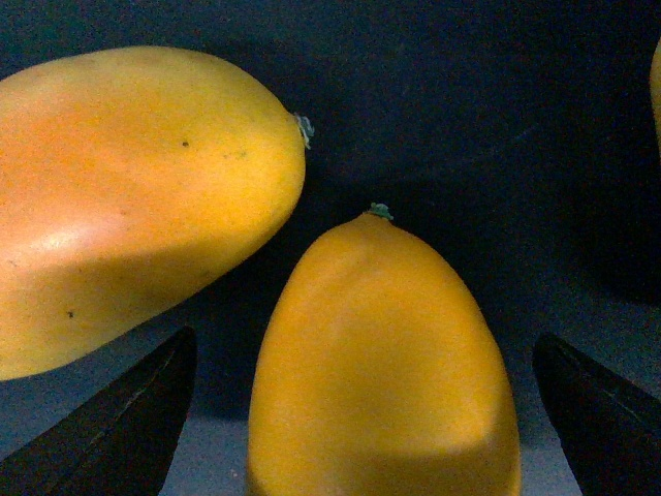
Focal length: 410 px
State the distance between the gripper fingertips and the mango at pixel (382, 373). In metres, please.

0.028

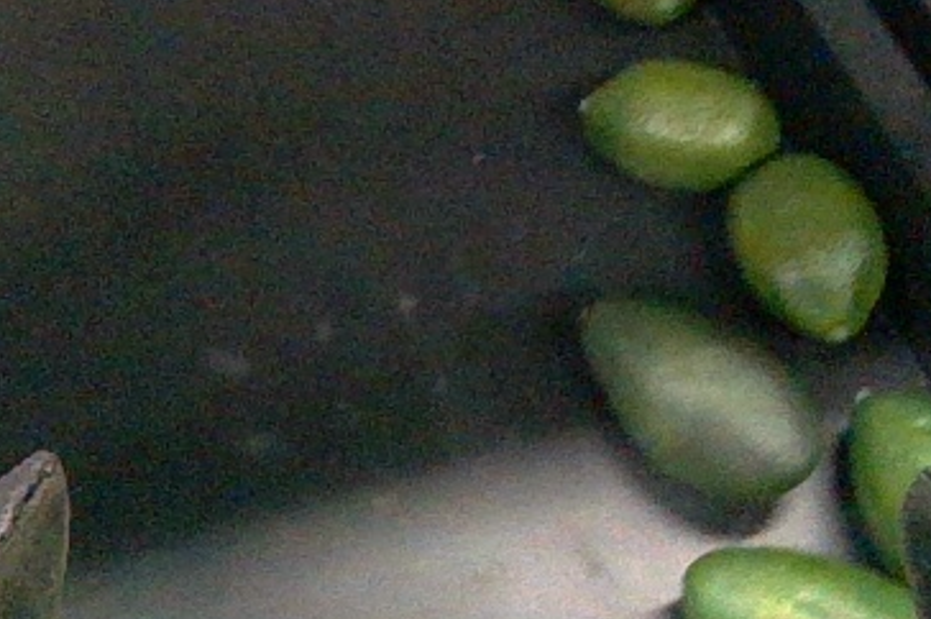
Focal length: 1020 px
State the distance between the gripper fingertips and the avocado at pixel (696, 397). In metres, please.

0.266

